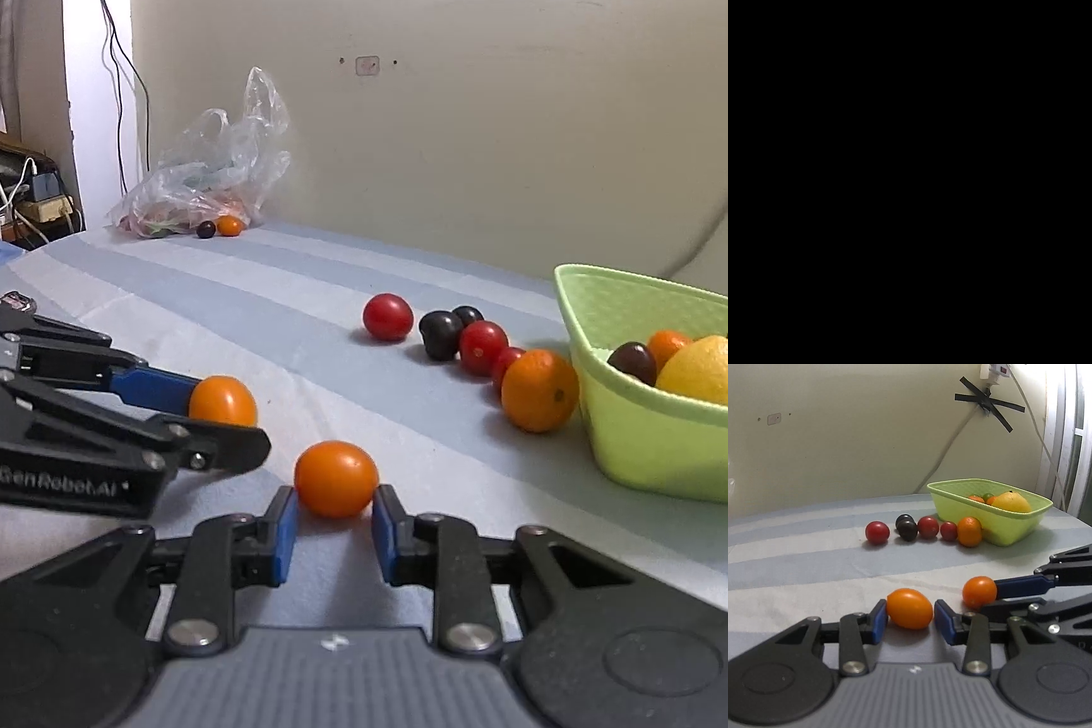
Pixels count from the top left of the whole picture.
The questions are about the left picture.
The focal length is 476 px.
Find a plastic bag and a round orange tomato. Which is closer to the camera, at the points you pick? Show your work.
Plastic bag: pixel (210, 171), depth ~ 57.9 cm
Round orange tomato: pixel (336, 479), depth ~ 14.9 cm
Compare the depths: 14.9 < 57.9
Closer: round orange tomato
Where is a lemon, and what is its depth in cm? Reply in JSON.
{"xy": [718, 376], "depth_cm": 14.4}
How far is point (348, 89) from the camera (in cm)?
49.3
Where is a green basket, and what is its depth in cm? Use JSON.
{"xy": [678, 442], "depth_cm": 14.1}
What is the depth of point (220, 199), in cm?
58.7
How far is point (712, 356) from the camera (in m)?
0.150
